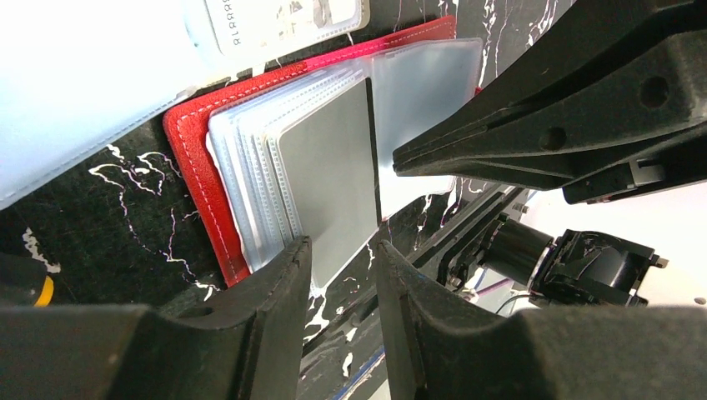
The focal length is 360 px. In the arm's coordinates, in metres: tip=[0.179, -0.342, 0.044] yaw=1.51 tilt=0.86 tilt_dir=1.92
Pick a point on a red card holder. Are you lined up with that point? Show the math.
Red card holder: pixel (188, 117)
Going straight down, the gripper lands at: (319, 233)
Offset right in the image: about -0.040 m
Offset up in the image: about 0.059 m
Image right, in the arm's axes = (cos(yaw), sin(yaw)) = (cos(1.51), sin(1.51)) = (0.061, 0.998)
Image up, in the arm's axes = (-sin(yaw), cos(yaw)) = (-0.998, 0.061)
Move = offset right * image right + offset up * image up = -0.040 * (0.061, 0.998) + 0.059 * (-0.998, 0.061) = (-0.061, -0.036) m
Goal = tip + move = (0.179, -0.342) + (-0.061, -0.036) = (0.118, -0.378) m
Distance to move = sqrt((-0.061)^2 + (-0.036)^2) = 0.071 m
Lined up (within 0.02 m)? 0.071 >= 0.02, so no
